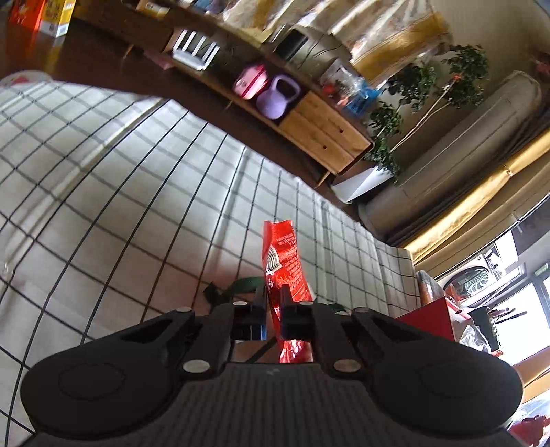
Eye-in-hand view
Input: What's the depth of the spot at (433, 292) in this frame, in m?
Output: ~0.510 m
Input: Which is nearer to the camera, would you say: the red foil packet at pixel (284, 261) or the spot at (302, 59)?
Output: The red foil packet at pixel (284, 261)
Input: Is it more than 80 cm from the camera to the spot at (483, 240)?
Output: Yep
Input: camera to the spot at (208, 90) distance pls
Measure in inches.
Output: ~58.9 in
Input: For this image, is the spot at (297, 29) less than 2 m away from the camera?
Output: Yep
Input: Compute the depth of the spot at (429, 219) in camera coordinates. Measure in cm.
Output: ~149.3 cm
